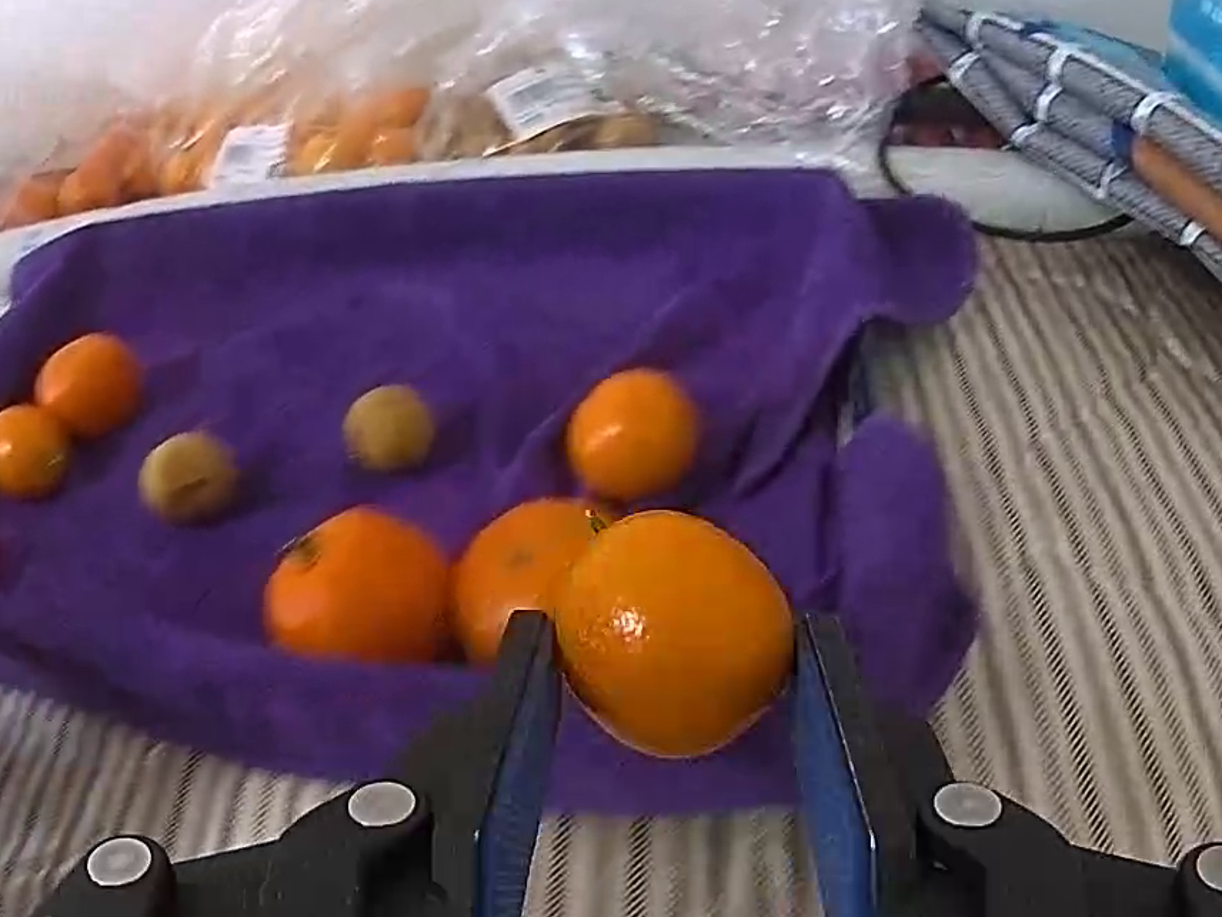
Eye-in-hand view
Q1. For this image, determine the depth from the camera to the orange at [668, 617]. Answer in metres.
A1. 0.107 metres.

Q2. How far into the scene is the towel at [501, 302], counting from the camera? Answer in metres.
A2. 0.297 metres.

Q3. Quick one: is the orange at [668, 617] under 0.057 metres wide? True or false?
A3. True.

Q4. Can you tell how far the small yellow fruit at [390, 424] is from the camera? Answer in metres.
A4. 0.235 metres.

